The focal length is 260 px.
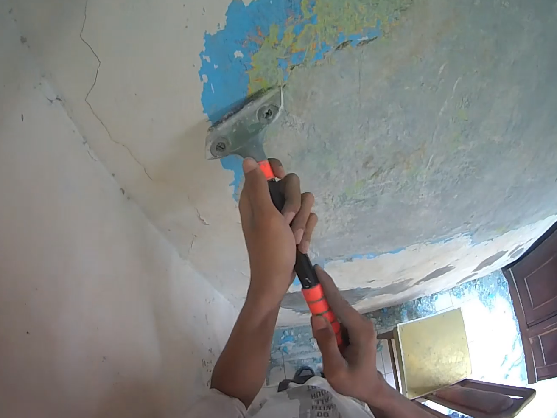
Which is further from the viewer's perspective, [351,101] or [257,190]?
[351,101]

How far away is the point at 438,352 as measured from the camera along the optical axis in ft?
3.128

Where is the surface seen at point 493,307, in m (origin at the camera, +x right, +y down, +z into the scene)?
(1.667, 0.743, 1.391)

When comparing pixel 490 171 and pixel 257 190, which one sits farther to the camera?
pixel 490 171

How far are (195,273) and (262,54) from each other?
0.556 metres

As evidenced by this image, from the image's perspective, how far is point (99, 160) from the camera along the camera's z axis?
29.3cm

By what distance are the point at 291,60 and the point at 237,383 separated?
410 millimetres

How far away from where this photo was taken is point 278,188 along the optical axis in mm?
269

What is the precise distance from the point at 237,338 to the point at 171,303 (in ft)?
0.837

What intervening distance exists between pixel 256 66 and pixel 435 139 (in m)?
0.287

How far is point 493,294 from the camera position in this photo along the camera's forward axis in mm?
1419

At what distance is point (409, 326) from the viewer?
1044mm

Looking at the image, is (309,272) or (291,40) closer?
(291,40)

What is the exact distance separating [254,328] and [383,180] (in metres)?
0.307

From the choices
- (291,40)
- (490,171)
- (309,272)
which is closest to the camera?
(291,40)

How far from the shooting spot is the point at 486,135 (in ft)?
1.119

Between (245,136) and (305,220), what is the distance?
10.4cm

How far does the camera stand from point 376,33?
210mm

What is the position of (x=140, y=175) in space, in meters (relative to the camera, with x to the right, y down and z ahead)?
(-0.197, -0.048, 0.334)

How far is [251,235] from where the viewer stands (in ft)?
0.803

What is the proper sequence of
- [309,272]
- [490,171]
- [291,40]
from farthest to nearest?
[490,171] → [309,272] → [291,40]

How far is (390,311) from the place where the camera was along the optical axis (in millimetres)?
1509

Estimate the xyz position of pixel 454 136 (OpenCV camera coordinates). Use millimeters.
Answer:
(285, -117, 338)
